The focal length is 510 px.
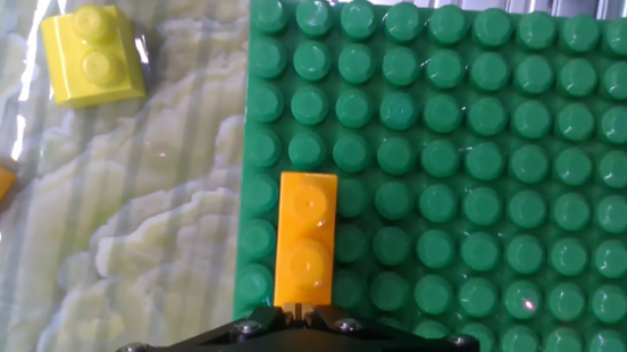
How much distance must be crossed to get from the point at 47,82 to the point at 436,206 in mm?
319

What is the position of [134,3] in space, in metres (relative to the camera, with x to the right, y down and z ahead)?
(-0.145, -0.139, 0.414)

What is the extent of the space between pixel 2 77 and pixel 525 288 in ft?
1.410

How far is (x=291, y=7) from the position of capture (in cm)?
36.3

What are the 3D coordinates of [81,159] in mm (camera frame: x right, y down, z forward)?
(-187, -13, 412)

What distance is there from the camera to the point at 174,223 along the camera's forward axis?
415 mm

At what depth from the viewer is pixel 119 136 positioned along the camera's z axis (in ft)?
1.357

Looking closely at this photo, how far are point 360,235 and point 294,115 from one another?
0.096 metres

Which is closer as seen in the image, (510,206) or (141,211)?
(510,206)

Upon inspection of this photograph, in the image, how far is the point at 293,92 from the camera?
36.4cm

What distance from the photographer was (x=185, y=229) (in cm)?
41.6

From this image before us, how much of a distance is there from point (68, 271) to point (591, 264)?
0.396 meters

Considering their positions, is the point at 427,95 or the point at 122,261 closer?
the point at 427,95

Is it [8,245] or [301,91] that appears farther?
[8,245]

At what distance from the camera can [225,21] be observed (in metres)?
0.417

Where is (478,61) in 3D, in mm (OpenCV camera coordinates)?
(116, -80, 361)

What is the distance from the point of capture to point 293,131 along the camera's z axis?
0.364 meters

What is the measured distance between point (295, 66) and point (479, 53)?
0.430ft

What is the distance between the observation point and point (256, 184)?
0.359 m

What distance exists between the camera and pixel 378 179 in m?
0.366

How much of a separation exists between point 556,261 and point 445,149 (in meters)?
0.112
